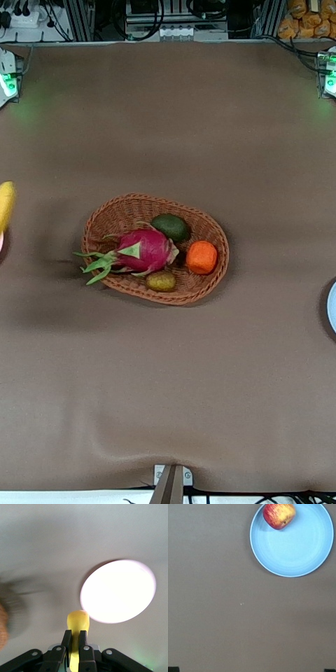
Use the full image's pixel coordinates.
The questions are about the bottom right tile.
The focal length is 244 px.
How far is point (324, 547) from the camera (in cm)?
59.2
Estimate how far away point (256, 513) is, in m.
0.598
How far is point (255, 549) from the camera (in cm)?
59.6
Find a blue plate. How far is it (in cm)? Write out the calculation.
Location: (300, 545)
Edge pixels: (250, 534), (333, 534)
Apparent size = 333 - 250 = 83 px
Real size: about 19.9 cm
Distance from the camera = focal length * real size / apparent size = 244 * 19.9 / 83 = 58.5 cm
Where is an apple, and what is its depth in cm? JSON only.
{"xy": [279, 511], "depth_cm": 52.5}
